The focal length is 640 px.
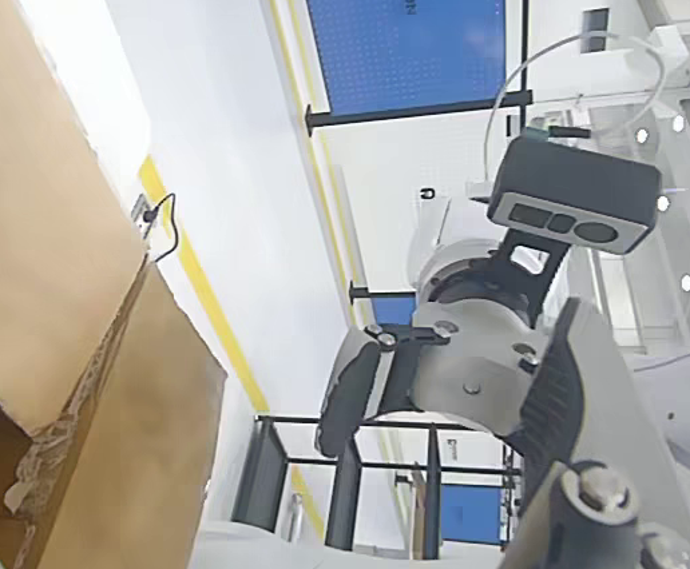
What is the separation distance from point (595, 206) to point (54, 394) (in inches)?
9.91

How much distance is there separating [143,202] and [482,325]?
1.618 m

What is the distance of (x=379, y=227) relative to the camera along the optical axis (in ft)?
12.782

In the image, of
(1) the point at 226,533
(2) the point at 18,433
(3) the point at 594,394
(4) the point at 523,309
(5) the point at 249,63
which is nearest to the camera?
(3) the point at 594,394

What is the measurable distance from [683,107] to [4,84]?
22.547ft

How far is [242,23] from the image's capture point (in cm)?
264.6

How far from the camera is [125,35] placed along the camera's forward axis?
1.786 m

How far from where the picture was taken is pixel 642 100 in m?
5.936

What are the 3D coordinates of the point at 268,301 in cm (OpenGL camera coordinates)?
(-35.1, -7.6, -291.5)

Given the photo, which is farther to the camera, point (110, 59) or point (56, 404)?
point (110, 59)

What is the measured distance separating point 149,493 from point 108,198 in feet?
0.509

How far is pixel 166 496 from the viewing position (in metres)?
0.341

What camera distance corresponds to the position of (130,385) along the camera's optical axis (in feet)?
1.046

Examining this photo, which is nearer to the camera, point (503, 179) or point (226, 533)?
point (503, 179)

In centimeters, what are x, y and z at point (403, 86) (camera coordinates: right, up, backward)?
(29.4, 101.4, -333.1)

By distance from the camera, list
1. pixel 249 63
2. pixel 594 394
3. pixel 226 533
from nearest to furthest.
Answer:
pixel 594 394 → pixel 226 533 → pixel 249 63

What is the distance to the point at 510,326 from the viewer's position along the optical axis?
1.137 feet

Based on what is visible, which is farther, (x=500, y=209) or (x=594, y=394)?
(x=500, y=209)

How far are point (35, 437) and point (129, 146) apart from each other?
0.425m

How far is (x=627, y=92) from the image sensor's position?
586.2 centimetres

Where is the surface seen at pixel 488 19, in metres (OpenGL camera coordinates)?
(0.652, 1.209, -3.002)

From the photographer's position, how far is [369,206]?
3.798 m

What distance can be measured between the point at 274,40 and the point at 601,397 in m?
3.184
